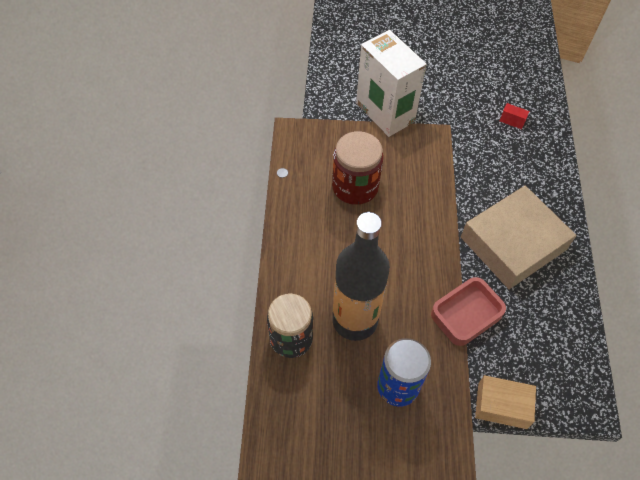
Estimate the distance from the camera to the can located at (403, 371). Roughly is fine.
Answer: Estimated at 93 centimeters.
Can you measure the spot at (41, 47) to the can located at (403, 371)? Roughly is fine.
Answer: It comes to 236 centimeters.
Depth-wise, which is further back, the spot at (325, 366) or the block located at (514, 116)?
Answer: Looks like the block located at (514, 116).
